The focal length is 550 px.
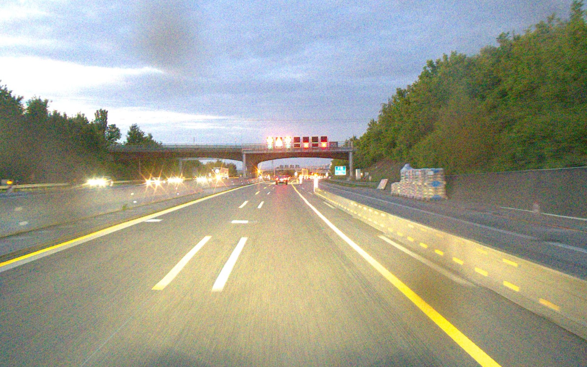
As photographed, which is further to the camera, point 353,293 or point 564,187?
point 564,187

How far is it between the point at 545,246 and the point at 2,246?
1135 cm

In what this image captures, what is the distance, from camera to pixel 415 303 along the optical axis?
268 inches

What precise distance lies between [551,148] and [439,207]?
6138 mm

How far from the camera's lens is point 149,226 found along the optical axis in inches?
637

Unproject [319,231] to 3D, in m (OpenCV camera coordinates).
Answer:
(0.72, 1.24, 15.13)

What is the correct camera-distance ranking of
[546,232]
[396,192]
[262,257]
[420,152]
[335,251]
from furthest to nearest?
[420,152] → [396,192] → [546,232] → [335,251] → [262,257]

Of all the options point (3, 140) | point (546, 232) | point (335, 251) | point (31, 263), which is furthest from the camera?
point (3, 140)

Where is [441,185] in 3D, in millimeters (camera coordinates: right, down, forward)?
(8515, 125, 32090)

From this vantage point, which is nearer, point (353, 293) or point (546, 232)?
point (353, 293)

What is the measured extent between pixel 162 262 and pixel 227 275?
178cm

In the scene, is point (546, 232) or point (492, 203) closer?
point (546, 232)

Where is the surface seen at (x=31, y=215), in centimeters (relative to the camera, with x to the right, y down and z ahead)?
(-662, 78, 1390)

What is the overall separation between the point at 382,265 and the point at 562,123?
17.5 m

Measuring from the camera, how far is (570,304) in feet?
18.5

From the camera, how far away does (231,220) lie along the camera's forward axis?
18.6m

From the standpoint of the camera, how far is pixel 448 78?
54.5 meters

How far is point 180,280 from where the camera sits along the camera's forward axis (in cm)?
813

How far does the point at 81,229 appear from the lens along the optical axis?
14.5 meters

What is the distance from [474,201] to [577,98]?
6578 millimetres

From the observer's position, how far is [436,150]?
41957 millimetres

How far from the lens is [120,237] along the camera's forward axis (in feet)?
44.2

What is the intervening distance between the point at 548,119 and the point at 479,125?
26.5 feet
